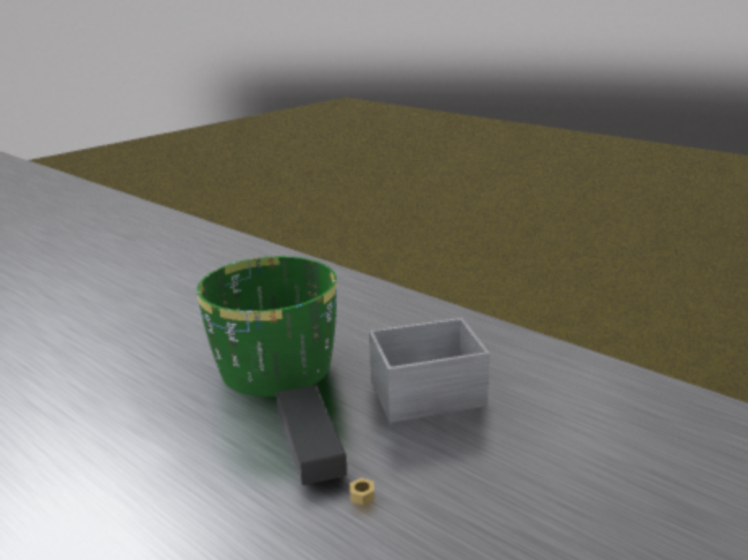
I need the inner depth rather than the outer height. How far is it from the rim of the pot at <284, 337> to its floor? 77 millimetres
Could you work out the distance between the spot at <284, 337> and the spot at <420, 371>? 113 millimetres
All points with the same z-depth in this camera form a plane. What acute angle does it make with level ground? 66 deg
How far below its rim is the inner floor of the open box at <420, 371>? 47 millimetres
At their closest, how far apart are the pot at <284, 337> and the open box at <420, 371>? 34 millimetres
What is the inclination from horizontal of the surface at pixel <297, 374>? 80 deg
